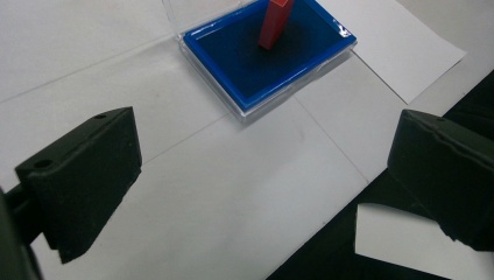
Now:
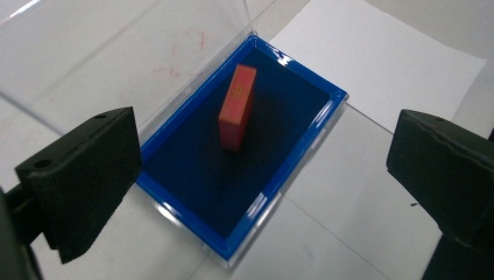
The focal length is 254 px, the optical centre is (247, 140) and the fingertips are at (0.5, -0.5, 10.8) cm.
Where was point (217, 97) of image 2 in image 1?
[261, 15]
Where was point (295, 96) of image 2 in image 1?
[317, 30]
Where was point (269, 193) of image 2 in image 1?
[284, 80]
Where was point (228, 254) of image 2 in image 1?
[245, 107]
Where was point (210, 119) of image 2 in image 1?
[253, 26]
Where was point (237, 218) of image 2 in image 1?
[257, 89]
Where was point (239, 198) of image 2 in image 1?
[261, 78]
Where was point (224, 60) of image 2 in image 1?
out of view
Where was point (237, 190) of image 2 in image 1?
[261, 73]
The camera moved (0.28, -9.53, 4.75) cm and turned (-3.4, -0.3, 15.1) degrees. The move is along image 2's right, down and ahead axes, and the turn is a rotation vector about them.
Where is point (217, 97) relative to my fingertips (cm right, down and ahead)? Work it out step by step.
In image 1: (261, 15)
Lens distortion: small
Without the rotation = (261, 15) rotated by (3.4, 0.3, -15.1) degrees = (227, -4)
Disparity in y = -4 − 97 = -101 px
Pixels from centre = -4 − 140 = -144 px
Depth = (focal length × move down − pixels from centre × move ahead) ÷ disparity = (254 × (-9.53) − (-144) × 4.75) ÷ (-101) = (-2420.62 − (-684)) ÷ (-101) = -1736.62 ÷ (-101) = 17.2 cm
Right of the camera = (x − centre x) × depth ÷ focal length = (217 − 247) × 17.2 ÷ 254 = -2.0 cm
Down from the camera = (y − centre y) × depth ÷ focal length = (97 − 140) × 17.2 ÷ 254 = -2.9 cm
Offset = (right, down, depth) − fingertips = (-2.0, -2.9, 17.2) − (0.5, -0.5, 10.8) = (-2.5, -2.4, 6.4) cm
If I closed now, would that point be between the fingertips? no
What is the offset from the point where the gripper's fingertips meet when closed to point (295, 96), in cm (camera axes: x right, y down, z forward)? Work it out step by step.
In image 1: (317, 30)
Lens distortion: small
Without the rotation = (317, 30) rotated by (3.4, 0.3, -15.1) degrees = (286, -4)
Disparity in y = -4 − 96 = -100 px
Pixels from centre = -4 − 140 = -144 px
Depth = (focal length × move down − pixels from centre × move ahead) ÷ disparity = (254 × (-9.53) − (-144) × 4.75) ÷ (-100) = (-2420.62 − (-684)) ÷ (-100) = -1736.62 ÷ (-100) = 17.4 cm
Right of the camera = (x − centre x) × depth ÷ focal length = (295 − 247) × 17.4 ÷ 254 = 3.3 cm
Down from the camera = (y − centre y) × depth ÷ focal length = (96 − 140) × 17.4 ÷ 254 = -3.0 cm
Offset = (right, down, depth) − fingertips = (3.3, -3.0, 17.4) − (0.5, -0.5, 10.8) = (2.8, -2.5, 6.6) cm
If I closed now, would that point be between the fingertips? no
